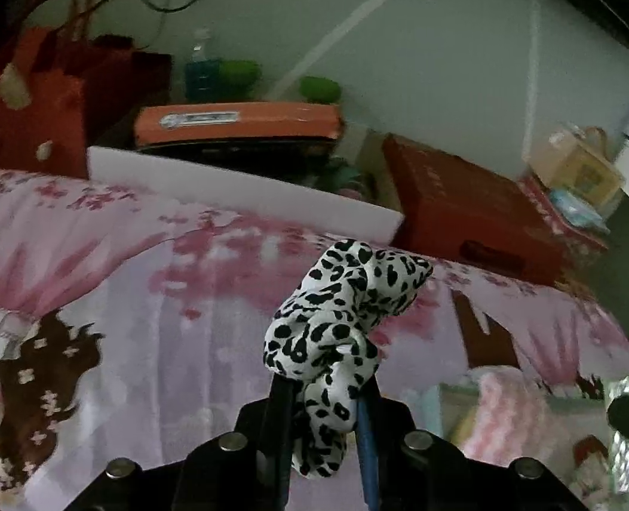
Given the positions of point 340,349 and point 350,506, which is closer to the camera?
point 340,349

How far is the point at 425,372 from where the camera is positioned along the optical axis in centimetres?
32.8

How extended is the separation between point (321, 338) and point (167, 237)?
300mm

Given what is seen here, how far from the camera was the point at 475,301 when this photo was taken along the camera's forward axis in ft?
1.417

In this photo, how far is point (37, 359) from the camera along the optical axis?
0.215 meters

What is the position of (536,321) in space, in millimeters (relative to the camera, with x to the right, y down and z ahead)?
(308, 87, 437)

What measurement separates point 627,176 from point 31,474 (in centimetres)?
108.5

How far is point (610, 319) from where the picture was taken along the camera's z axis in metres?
0.512

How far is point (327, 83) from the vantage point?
0.603 meters

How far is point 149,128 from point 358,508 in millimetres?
426

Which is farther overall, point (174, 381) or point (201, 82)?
point (201, 82)

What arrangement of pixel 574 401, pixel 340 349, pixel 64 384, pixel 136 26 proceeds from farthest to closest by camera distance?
pixel 136 26 > pixel 574 401 > pixel 64 384 > pixel 340 349

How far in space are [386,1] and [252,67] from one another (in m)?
0.273

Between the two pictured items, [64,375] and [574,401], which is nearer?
[64,375]

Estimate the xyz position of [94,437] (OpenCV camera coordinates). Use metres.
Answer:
(-0.150, 0.120, 0.194)

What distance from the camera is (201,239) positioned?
14.52 inches

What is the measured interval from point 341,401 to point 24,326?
280 millimetres

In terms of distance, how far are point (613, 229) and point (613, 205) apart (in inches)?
12.23

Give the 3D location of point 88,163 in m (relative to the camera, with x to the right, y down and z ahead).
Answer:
(-0.287, -0.121, 0.396)

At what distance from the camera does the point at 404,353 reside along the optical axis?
0.338 m

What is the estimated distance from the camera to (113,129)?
1.433 ft

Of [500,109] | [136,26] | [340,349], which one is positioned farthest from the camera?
[500,109]

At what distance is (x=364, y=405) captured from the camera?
0.301ft
